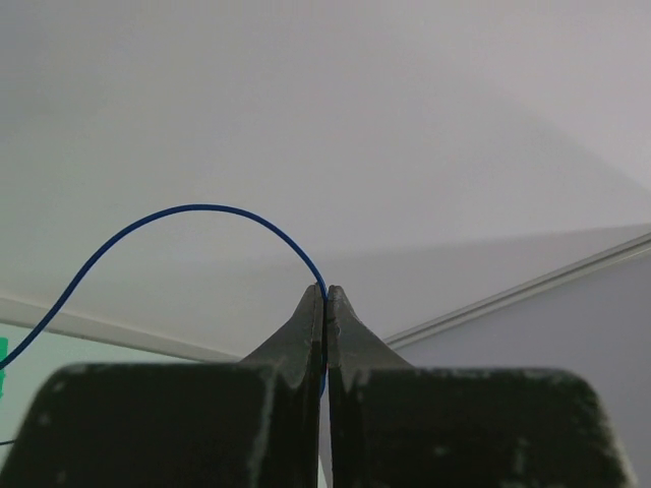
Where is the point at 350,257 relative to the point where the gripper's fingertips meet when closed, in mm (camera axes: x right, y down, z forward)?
(31, -3, 392)

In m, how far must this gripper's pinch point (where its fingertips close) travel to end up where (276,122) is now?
0.201

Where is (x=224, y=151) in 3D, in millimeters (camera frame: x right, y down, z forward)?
(-85, -77, 321)

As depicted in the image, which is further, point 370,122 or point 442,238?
point 442,238

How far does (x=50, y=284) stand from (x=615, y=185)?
2.451ft

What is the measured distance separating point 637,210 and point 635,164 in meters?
0.221

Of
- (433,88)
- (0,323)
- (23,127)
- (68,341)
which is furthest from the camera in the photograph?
(68,341)

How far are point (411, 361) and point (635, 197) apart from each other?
56.7 cm

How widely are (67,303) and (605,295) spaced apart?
0.996 meters

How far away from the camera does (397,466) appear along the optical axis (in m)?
0.030

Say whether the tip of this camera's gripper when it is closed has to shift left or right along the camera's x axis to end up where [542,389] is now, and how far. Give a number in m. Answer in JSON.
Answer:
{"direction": "right", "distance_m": 0.020}

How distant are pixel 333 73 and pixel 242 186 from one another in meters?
0.132

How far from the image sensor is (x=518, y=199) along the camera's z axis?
1.748ft

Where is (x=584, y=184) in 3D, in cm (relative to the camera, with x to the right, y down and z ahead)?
(35.7, -8.8, 55.0)

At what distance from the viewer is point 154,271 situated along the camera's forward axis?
440 mm

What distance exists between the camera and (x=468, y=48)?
29.6cm

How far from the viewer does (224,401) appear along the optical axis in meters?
0.033

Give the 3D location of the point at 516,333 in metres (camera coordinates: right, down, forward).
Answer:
(0.427, 0.198, 0.902)

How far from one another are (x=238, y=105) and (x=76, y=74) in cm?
10.0

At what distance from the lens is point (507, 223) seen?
0.589 metres

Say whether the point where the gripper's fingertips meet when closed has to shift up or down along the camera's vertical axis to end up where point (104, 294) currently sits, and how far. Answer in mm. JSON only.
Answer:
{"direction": "down", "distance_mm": 36}

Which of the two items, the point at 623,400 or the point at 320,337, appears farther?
the point at 623,400

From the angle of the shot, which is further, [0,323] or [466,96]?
[0,323]

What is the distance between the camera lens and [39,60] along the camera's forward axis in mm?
225

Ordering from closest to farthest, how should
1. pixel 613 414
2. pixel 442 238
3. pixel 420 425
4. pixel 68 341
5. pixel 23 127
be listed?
pixel 420 425 → pixel 23 127 → pixel 68 341 → pixel 442 238 → pixel 613 414

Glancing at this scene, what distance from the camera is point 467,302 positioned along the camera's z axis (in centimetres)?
91.6

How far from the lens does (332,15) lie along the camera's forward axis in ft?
0.816
